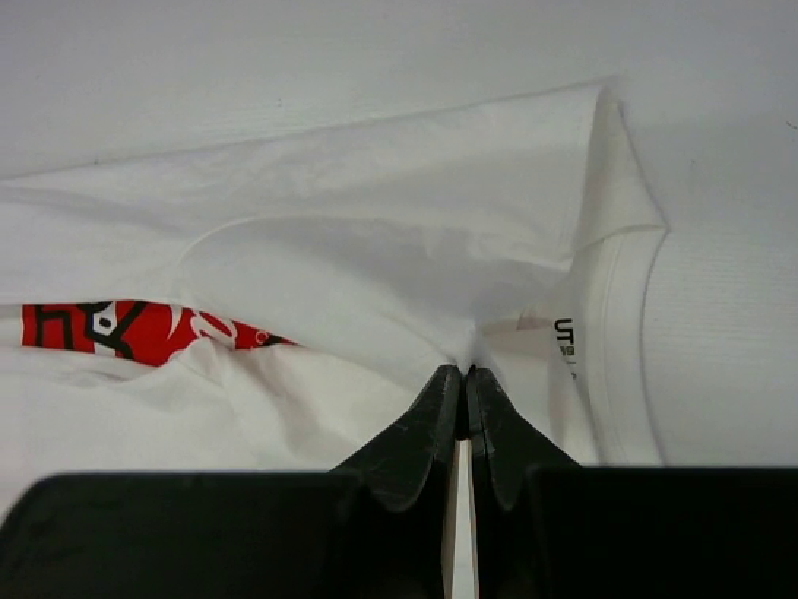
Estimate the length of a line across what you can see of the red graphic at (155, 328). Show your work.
Physical size: about 4.0 cm
Opposite edges: (150, 363), (159, 304)
Size in pixels = sqrt((159 - 150)^2 + (363 - 304)^2) = 60 px
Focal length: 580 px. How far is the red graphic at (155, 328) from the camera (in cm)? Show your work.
Depth = focal length * physical size / size in pixels = 580 * 4.0 / 60 = 38.7 cm
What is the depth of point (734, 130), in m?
0.310
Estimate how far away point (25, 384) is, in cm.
39.9
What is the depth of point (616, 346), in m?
0.320
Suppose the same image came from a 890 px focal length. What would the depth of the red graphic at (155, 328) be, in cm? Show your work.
Depth = focal length * physical size / size in pixels = 890 * 4.0 / 60 = 59.3 cm
